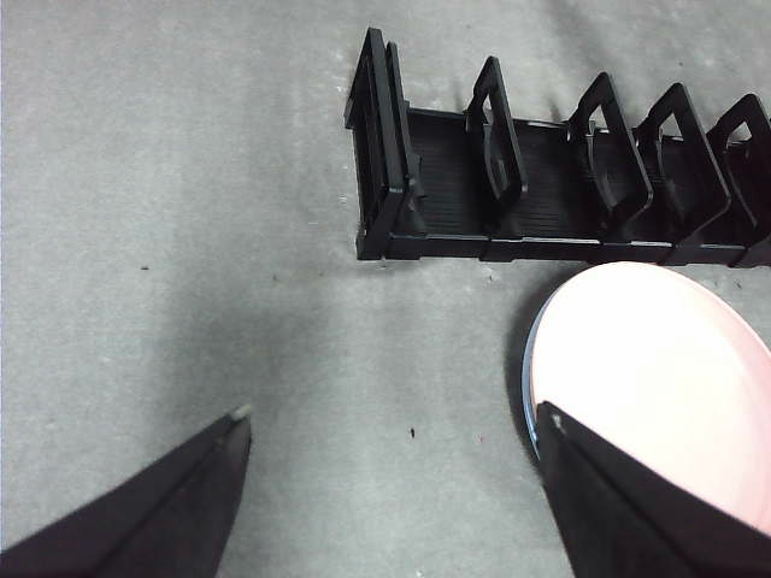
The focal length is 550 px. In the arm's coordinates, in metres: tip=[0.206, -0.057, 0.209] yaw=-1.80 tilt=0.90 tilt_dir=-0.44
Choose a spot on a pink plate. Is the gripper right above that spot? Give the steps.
Pink plate: pixel (658, 373)
Spot straight below the gripper: (305, 521)
Error right in the image: about 0.230 m
Error up in the image: about 0.096 m
Image right, in the arm's axes = (cos(yaw), sin(yaw)) = (cos(-1.80), sin(-1.80)) = (-0.227, -0.974)
Image up, in the arm's axes = (-sin(yaw), cos(yaw)) = (0.974, -0.227)
Move = error right * image right + error up * image up = 0.230 * (-0.227, -0.974) + 0.096 * (0.974, -0.227) = (0.041, -0.246) m
Target = tip + move = (0.206, -0.057) + (0.041, -0.246) = (0.247, -0.303) m
Length of the move = sqrt(0.041^2 + (-0.246)^2) = 0.249 m
Lined up (within 0.02 m)? 0.249 >= 0.02, so no
